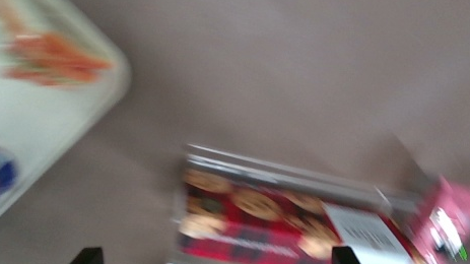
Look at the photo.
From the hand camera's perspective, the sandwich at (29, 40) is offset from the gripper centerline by ninety-seven millimetres up.
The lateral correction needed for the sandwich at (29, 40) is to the left.
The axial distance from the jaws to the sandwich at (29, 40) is two hundred twenty millimetres.
